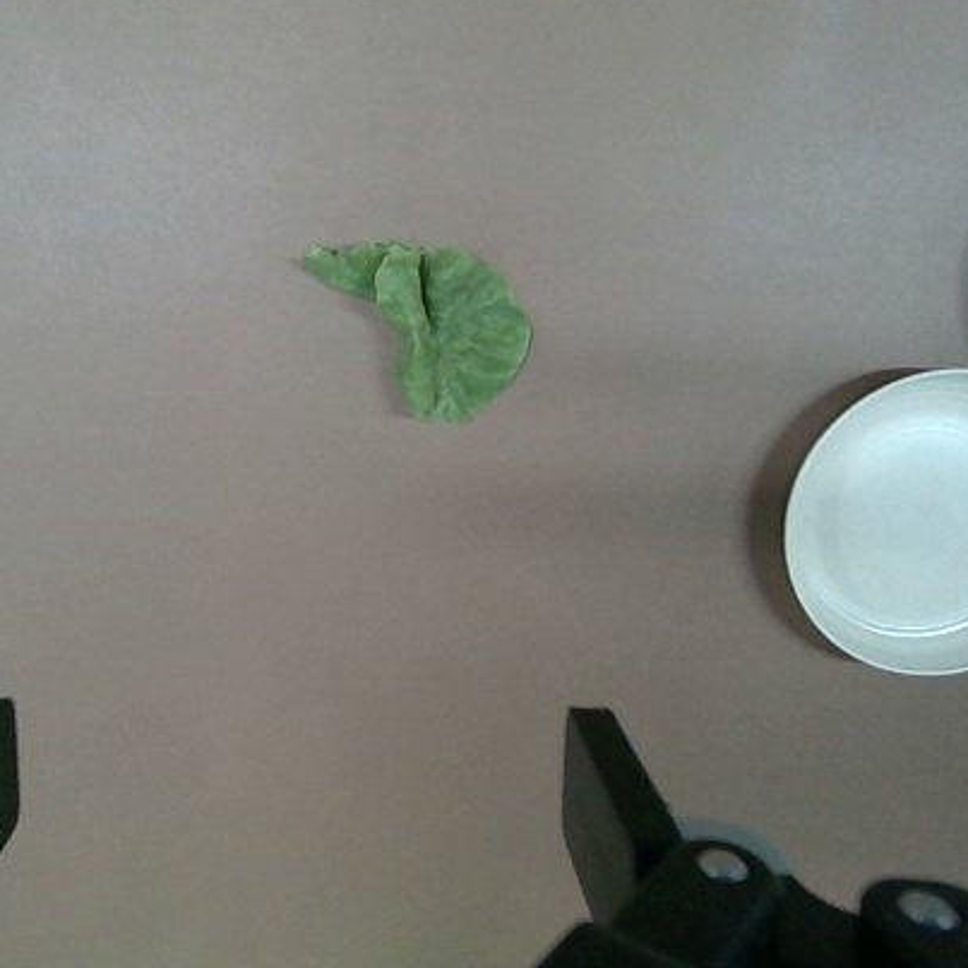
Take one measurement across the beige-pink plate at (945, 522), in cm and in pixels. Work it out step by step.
Actual size: about 19.8 cm
Edges: (945, 371), (945, 673)
Apparent size = 673 - 371 = 302 px
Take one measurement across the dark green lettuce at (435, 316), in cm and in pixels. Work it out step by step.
Actual size: about 12.2 cm
Edges: (380, 241), (495, 398)
Apparent size = sqrt((495 - 380)^2 + (398 - 241)^2) = 195 px
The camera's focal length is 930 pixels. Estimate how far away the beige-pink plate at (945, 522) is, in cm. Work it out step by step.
Depth = focal length * actual size / apparent size = 930 * 19.8 / 302 = 61.0 cm
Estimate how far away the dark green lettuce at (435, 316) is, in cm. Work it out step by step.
Depth = focal length * actual size / apparent size = 930 * 12.2 / 195 = 58.2 cm
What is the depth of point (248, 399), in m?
0.60
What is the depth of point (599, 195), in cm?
57.4
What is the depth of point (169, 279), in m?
0.59
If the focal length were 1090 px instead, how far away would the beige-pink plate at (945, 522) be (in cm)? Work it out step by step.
Depth = focal length * actual size / apparent size = 1090 * 19.8 / 302 = 71.5 cm
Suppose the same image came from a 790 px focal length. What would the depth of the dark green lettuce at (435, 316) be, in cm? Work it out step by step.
Depth = focal length * actual size / apparent size = 790 * 12.2 / 195 = 49.4 cm
